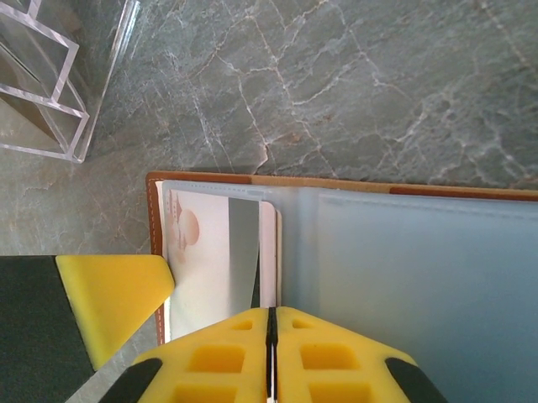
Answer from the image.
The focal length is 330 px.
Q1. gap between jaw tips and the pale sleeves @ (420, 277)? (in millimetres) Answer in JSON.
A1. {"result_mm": 42}

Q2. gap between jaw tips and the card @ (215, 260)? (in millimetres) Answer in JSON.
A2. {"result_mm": 30}

